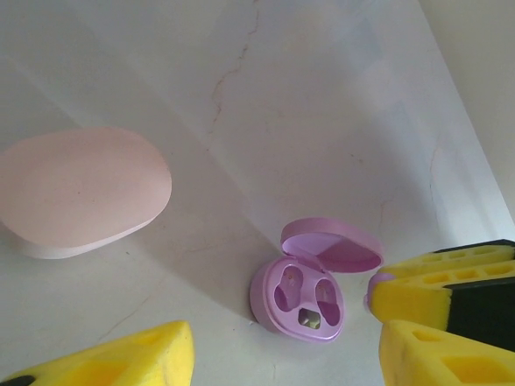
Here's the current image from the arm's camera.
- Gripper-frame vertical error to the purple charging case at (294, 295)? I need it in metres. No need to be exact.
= down 0.04
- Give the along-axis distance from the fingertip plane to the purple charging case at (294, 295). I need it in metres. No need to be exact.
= 0.07
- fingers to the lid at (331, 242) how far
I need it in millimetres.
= 78
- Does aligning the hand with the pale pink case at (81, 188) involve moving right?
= no
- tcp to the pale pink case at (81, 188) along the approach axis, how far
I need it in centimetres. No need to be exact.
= 4
